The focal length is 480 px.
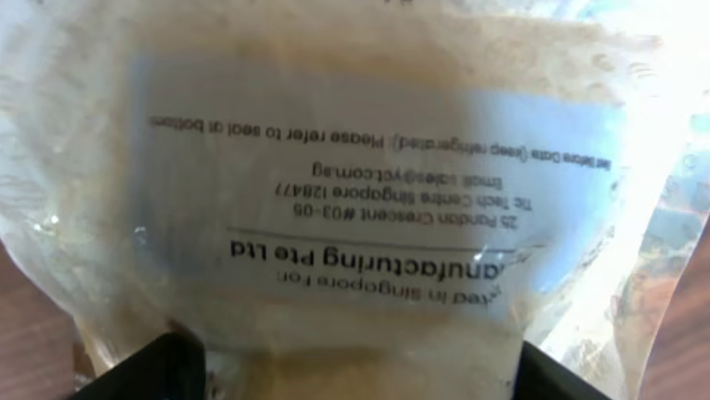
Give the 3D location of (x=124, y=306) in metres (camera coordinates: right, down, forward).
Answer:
(-0.047, 0.022, 0.096)

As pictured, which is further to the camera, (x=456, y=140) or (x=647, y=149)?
(x=647, y=149)

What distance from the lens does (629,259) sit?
0.378ft

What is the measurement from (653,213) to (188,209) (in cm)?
10.4

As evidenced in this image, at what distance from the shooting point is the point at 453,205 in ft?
0.27

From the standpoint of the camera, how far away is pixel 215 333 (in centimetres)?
8.8

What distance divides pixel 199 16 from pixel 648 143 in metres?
0.10

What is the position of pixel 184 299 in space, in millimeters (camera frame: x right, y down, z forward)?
(-32, 18, 88)

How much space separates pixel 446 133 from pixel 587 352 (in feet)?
0.25

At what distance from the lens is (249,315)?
3.35 inches

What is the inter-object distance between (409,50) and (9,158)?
0.08m

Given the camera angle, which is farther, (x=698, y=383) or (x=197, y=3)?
(x=698, y=383)

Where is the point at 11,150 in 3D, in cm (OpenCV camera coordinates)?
(-6.8, -1.0, 9.2)

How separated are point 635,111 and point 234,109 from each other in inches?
3.23

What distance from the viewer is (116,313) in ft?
0.32

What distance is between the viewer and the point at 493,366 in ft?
0.28

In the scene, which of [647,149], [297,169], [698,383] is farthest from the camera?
[698,383]

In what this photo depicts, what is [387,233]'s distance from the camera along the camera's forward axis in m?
0.08

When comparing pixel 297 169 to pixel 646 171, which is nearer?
pixel 297 169

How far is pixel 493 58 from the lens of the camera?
0.294 feet

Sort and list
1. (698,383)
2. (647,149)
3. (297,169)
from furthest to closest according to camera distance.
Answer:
(698,383), (647,149), (297,169)

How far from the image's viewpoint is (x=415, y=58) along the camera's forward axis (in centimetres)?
8.6
